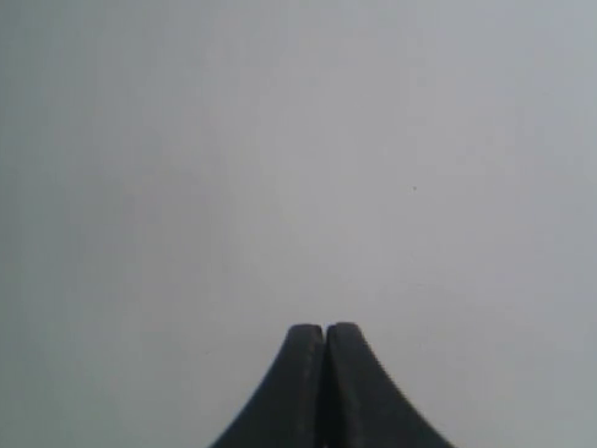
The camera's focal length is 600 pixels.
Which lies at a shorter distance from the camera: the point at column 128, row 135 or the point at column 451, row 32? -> The point at column 451, row 32.
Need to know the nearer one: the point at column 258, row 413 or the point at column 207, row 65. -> The point at column 258, row 413.
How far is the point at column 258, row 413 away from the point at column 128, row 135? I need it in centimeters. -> 71.7 cm.
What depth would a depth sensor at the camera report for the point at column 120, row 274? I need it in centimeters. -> 79.6 cm.
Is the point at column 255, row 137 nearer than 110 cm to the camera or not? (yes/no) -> Yes.
